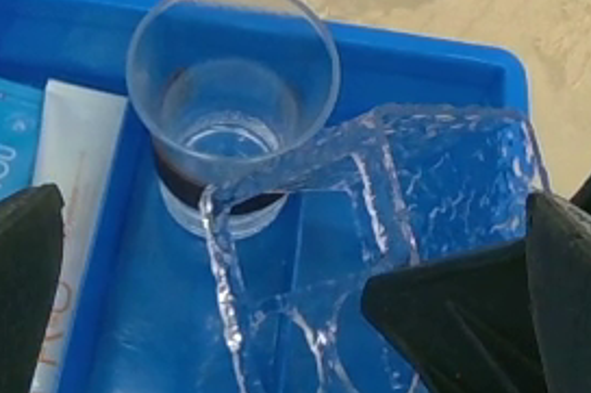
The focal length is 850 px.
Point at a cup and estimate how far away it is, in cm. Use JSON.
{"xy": [229, 61], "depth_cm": 37.9}
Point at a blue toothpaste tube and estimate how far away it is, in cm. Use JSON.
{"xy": [3, 142], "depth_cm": 39.6}
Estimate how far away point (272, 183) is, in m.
0.326
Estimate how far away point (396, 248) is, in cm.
25.3
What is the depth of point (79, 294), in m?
0.347
